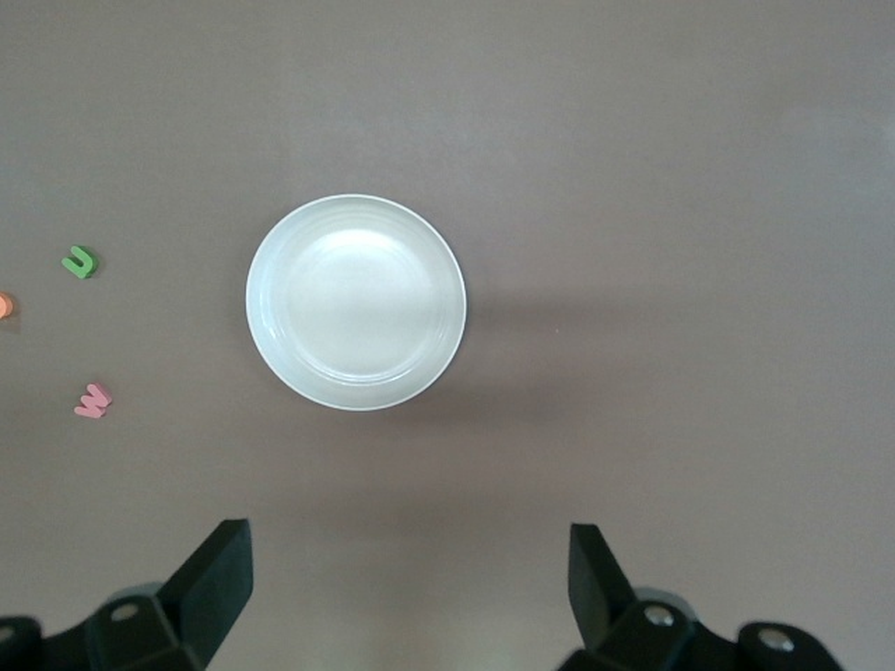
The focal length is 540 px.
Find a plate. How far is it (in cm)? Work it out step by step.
Location: (355, 294)
Edge pixels: (246, 302), (464, 302)
Size in pixels = 464 − 246 = 218 px
Real size ≈ 19.8 cm
Distance from the camera = focal length × real size ÷ size in pixels = 540 × 19.8 ÷ 218 = 49.0 cm
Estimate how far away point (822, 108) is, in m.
0.48
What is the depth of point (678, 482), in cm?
56.0
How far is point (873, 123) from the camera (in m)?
0.49
